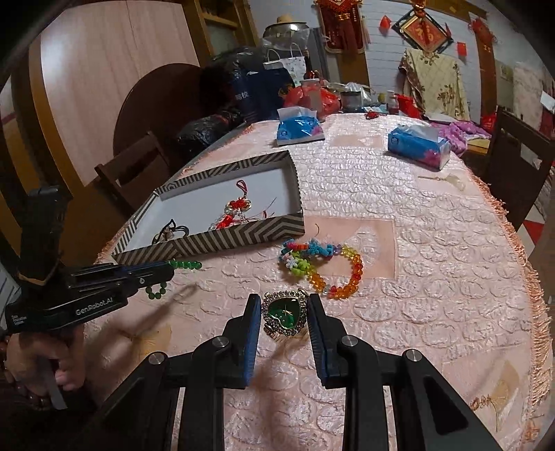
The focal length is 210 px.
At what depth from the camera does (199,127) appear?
87.3cm

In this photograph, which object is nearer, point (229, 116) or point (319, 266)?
point (319, 266)

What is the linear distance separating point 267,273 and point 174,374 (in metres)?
0.181

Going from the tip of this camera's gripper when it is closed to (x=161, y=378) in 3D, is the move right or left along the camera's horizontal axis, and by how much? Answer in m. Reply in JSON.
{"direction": "left", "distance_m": 0.040}

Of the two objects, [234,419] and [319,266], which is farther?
[319,266]

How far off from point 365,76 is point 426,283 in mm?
2840

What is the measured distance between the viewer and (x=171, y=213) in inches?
15.79

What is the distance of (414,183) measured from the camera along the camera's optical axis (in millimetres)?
309

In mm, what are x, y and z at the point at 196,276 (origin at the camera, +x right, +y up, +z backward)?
(-107, -38, -261)

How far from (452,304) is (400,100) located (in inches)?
72.89

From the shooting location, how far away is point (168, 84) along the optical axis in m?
0.932

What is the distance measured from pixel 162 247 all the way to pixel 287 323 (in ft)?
0.780

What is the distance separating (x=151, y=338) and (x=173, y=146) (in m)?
0.958

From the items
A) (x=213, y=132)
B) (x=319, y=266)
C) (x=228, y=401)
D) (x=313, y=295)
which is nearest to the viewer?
(x=313, y=295)

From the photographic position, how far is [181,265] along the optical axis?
0.700 feet

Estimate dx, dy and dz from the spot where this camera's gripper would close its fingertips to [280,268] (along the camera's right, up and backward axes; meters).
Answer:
(0.001, 0.012, -0.113)

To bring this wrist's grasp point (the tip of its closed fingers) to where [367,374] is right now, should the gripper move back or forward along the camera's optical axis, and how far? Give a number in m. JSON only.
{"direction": "back", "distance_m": 0.073}

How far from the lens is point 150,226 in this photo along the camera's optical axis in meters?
0.392

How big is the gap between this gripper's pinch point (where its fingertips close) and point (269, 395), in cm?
8.7

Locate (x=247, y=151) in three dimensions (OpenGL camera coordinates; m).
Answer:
(-0.092, 0.281, -0.578)

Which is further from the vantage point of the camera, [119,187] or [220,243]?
[119,187]

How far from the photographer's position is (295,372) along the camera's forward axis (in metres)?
0.157

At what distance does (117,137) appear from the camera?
77.2cm

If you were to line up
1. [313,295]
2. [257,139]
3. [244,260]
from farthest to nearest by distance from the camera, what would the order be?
[257,139] → [244,260] → [313,295]

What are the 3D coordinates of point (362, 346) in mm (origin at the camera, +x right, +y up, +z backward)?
(32, -38, -70)

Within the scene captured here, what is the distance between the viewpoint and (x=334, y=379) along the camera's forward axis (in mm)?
62

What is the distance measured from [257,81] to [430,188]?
2.791 feet
